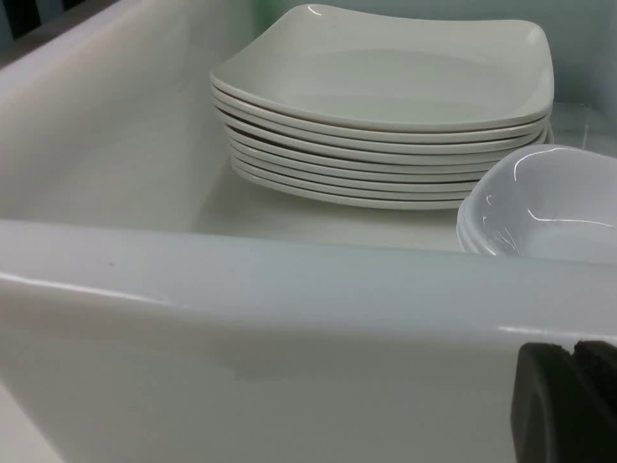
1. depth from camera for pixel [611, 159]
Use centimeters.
29.1 cm.
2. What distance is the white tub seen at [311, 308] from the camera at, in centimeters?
12.3 cm.
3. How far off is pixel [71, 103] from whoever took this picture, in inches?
11.0 in.
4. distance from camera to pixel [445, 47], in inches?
19.3 in.
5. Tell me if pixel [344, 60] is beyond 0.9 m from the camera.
Nope.
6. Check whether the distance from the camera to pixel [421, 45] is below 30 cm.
Nope.
